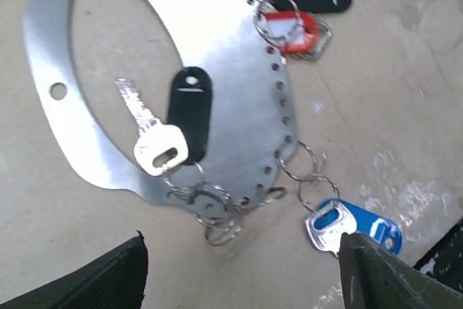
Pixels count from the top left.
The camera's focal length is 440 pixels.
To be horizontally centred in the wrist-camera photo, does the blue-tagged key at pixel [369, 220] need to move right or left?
left

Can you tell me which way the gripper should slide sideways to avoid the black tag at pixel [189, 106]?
right

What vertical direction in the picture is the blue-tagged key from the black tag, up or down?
down

